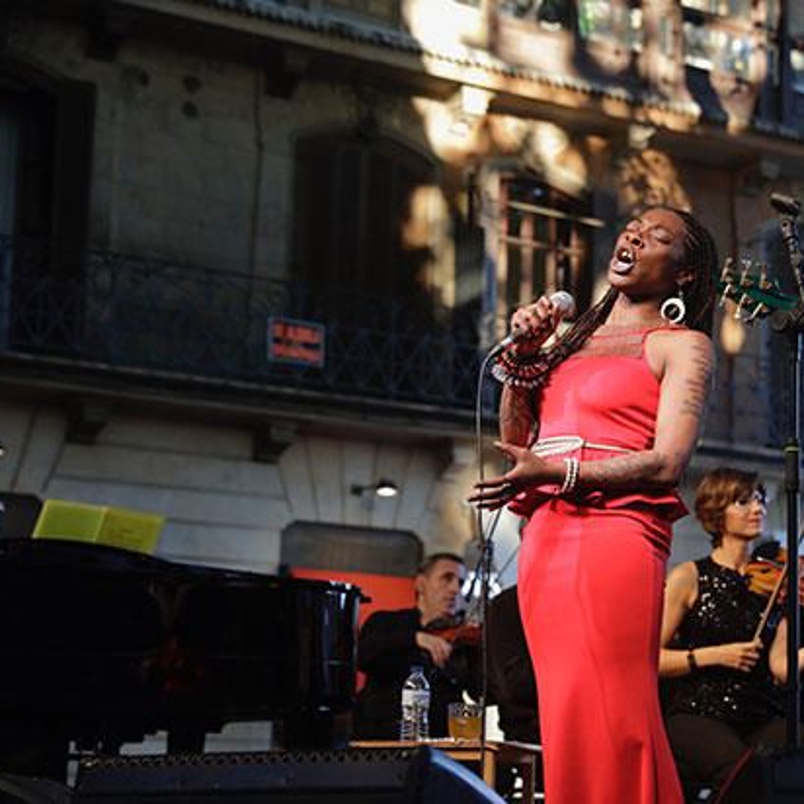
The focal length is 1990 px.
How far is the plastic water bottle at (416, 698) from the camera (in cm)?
831.2
